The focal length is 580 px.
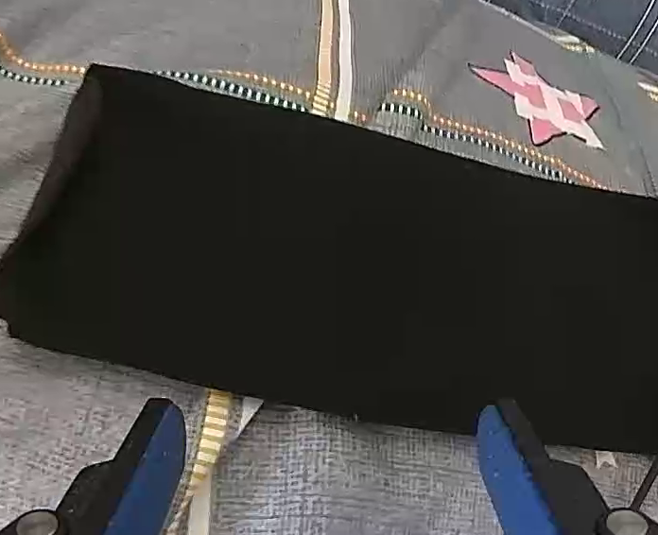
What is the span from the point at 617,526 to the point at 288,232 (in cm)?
14.3

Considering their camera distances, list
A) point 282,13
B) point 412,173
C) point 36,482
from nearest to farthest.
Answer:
point 36,482 → point 412,173 → point 282,13

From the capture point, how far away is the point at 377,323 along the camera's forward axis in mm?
189

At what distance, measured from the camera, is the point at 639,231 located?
0.809ft

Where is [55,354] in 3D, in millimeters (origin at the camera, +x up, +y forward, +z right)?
(-27, 163, -83)

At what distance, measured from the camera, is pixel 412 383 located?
0.184 meters

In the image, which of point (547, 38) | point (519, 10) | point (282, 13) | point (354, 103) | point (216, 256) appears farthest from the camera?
point (519, 10)

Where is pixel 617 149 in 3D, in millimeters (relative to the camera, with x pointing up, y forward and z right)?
(71, 317, 175)

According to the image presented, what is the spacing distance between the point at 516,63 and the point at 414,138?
0.455 feet

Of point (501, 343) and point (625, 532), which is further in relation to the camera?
point (501, 343)

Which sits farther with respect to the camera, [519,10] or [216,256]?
[519,10]

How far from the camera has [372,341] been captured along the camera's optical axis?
185 millimetres

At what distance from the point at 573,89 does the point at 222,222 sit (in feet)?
0.900

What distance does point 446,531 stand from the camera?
172 mm

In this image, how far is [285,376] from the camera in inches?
6.72

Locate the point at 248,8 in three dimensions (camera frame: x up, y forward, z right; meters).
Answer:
(0.138, 0.289, -0.044)

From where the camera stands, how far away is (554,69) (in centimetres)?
35.6

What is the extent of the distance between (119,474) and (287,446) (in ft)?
0.284

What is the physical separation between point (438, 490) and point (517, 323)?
6.9 centimetres

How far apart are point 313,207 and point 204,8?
0.150 metres

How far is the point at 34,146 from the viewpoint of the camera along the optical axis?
201 mm

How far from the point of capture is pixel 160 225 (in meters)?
0.176
